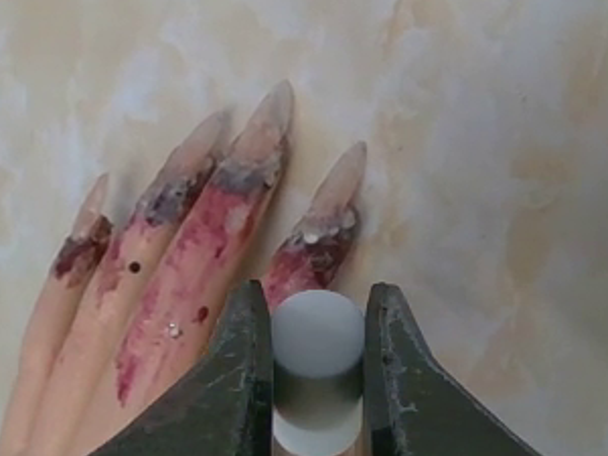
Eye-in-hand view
Q1. Is the spot at (465,41) at less than 70 millimetres from the camera?
A1. no

Q2. Tell me how far into the scene the spot at (108,193) sits, measured from the camera. In mm, please. Roughly is fine.
A2. 232

Q3. How far back from the lens is the spot at (288,201) (mm)? Roughly is fine.
A3. 193

